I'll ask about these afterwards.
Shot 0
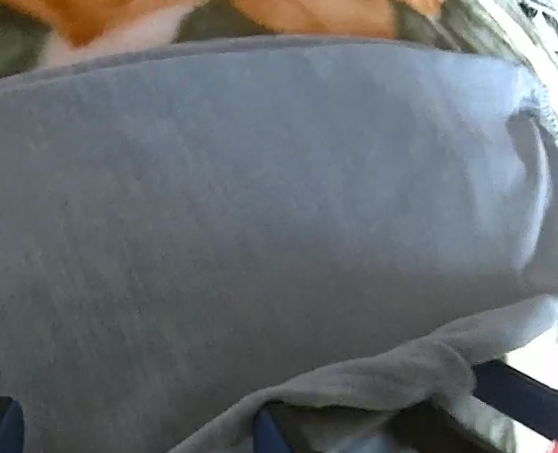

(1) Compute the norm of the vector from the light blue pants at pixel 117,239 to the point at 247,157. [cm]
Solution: about 5.8 cm
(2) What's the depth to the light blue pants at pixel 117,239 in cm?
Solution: about 14.0 cm
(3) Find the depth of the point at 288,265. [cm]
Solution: about 16.4 cm
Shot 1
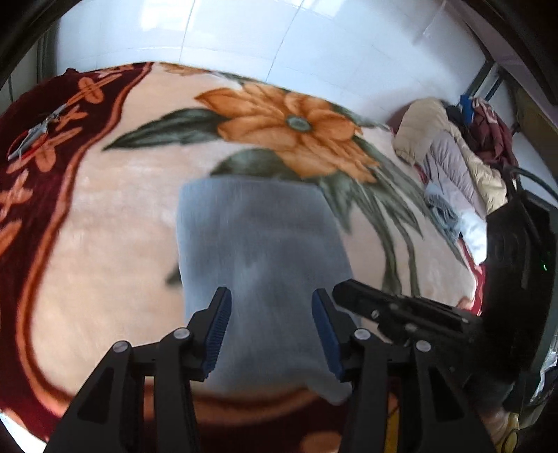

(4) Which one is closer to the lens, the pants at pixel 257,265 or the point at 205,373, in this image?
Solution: the point at 205,373
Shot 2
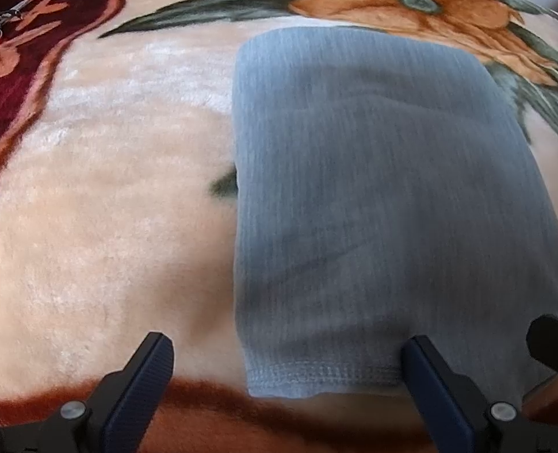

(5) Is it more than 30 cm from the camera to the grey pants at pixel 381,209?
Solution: nope
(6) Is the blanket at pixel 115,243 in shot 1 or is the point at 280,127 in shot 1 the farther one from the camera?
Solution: the point at 280,127 in shot 1
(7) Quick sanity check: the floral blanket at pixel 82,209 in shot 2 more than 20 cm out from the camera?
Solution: nope
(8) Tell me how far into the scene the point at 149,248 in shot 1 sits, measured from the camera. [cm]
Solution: about 18.3 cm
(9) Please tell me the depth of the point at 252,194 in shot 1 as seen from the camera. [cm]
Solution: about 20.6 cm
